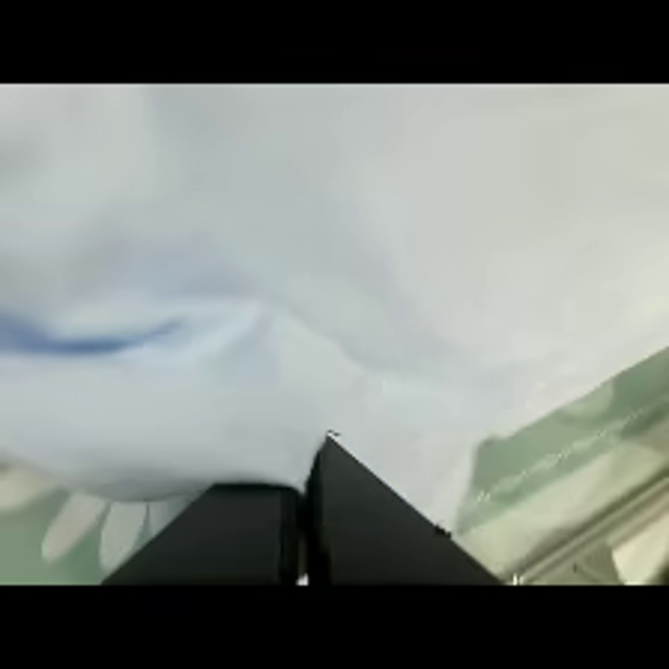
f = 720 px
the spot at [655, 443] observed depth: 50 centimeters.
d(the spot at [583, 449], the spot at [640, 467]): 9 centimeters.
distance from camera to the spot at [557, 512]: 45 centimeters.
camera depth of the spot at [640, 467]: 50 centimeters.
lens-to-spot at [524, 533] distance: 43 centimeters.
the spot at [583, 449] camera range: 44 centimeters.
